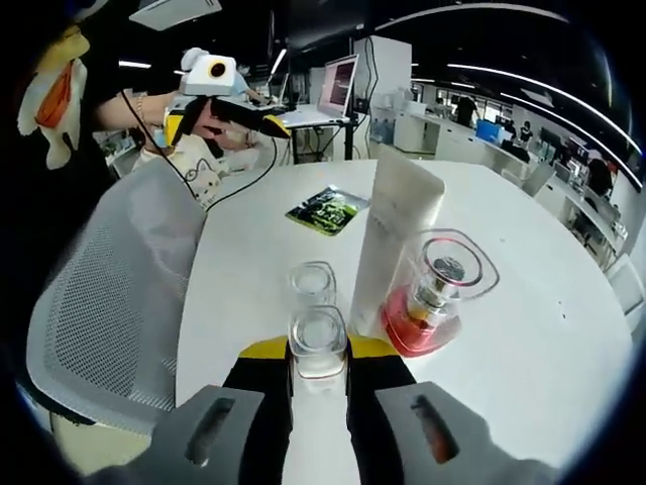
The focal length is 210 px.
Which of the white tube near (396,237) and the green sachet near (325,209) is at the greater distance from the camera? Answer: the green sachet
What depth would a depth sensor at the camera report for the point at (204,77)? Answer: 19.0 centimeters
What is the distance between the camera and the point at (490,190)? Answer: 54.9 centimeters
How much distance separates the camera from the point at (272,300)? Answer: 25.4 centimeters
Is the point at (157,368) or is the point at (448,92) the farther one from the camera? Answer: the point at (448,92)
